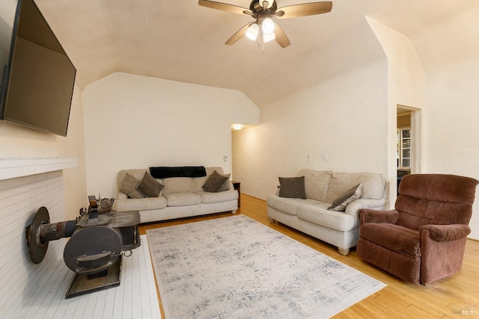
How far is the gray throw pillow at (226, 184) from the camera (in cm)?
470.7
